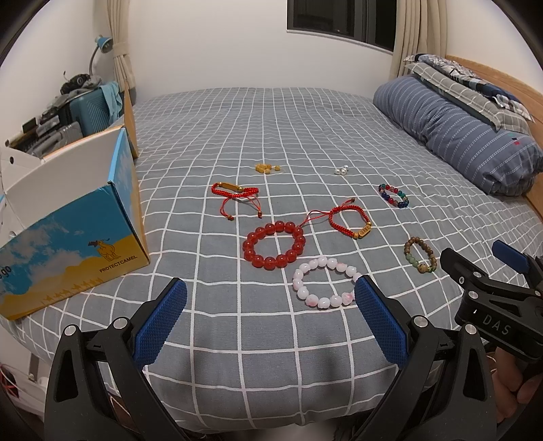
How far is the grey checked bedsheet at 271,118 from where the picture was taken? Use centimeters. 69.3 cm
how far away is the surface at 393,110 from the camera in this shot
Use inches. 31.1 in
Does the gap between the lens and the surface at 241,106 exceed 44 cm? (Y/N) Y
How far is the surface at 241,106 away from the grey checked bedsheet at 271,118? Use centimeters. 25.0 cm
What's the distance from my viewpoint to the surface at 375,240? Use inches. 9.9 in
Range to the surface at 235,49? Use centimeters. 86.8 cm
